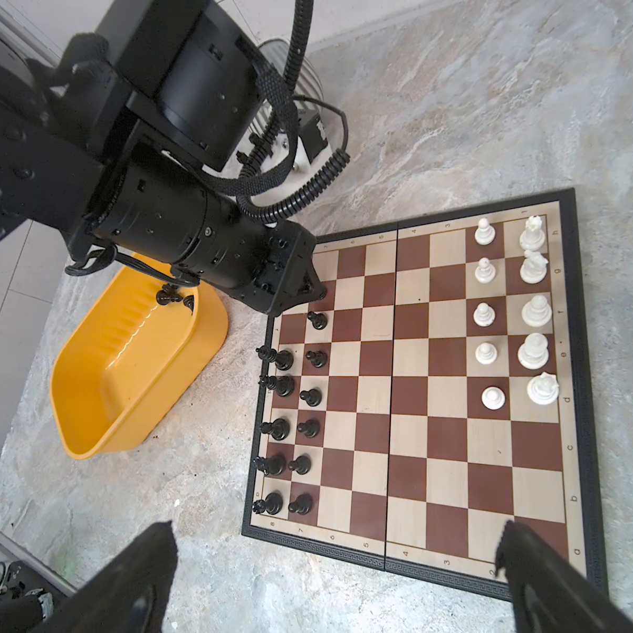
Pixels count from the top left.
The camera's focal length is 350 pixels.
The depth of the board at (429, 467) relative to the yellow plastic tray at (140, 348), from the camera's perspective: closer.
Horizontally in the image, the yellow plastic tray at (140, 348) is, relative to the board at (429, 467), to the left.
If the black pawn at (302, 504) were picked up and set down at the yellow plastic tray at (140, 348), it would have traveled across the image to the left.
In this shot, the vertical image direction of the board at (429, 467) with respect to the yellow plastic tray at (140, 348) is down.
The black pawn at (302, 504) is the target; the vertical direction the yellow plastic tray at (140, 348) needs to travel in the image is down.
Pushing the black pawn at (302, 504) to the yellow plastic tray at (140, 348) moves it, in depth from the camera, farther
